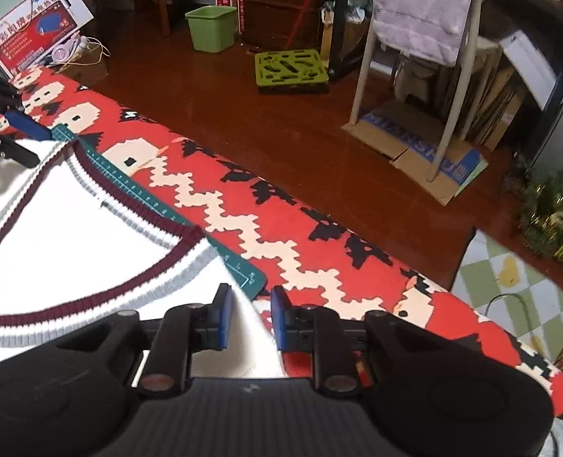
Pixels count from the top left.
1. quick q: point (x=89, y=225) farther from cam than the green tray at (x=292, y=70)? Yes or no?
no
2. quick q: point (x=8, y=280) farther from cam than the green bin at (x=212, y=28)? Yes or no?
no
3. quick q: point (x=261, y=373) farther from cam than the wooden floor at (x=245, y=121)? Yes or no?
no
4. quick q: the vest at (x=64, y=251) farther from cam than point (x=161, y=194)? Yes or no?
no
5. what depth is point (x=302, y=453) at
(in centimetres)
around 3.9 centimetres
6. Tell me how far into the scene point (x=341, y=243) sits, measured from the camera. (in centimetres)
around 20.7 centimetres
